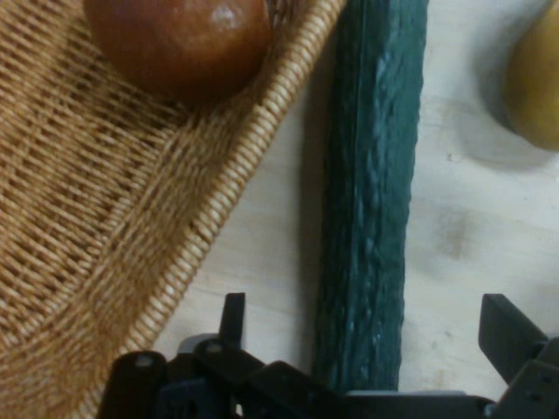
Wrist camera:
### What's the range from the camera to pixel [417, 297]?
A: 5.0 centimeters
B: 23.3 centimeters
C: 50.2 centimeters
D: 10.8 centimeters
B

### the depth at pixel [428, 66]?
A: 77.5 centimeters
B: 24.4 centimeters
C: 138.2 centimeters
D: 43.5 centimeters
B

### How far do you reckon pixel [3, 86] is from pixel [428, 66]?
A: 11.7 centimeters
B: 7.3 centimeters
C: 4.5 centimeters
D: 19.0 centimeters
D

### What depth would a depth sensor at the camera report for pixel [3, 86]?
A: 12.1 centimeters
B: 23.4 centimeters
B

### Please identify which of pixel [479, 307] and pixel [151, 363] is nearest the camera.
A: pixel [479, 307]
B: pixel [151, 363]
B

